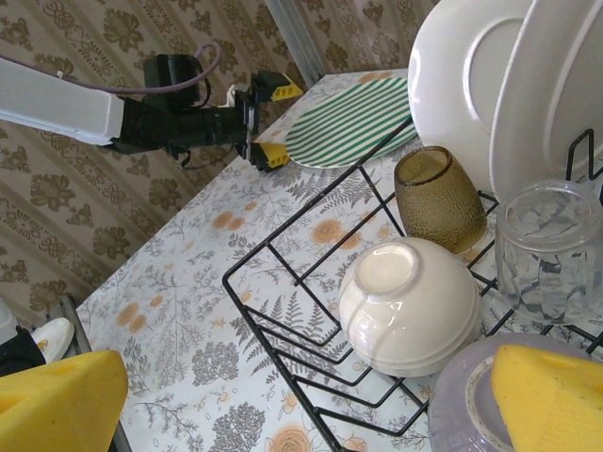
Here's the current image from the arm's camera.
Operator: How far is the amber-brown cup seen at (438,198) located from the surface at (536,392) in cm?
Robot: 23.5 cm
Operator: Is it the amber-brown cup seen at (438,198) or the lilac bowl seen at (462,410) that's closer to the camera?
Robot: The lilac bowl
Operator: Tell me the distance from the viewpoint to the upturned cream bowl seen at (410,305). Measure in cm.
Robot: 25.1 cm
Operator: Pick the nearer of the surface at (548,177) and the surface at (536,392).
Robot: The surface at (536,392)
